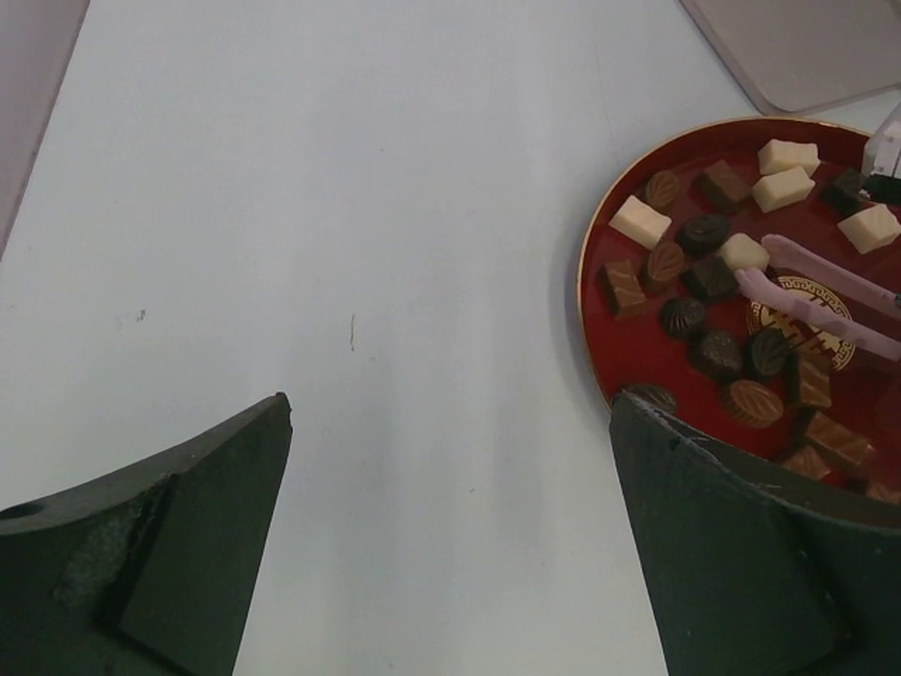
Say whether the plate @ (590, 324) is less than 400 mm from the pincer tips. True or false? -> true
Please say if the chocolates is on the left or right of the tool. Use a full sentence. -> To bring the tool in line with the chocolates, nudge it right.
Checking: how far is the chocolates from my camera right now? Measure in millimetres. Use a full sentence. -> Seen from the camera, the chocolates lie at a depth of 351 mm.
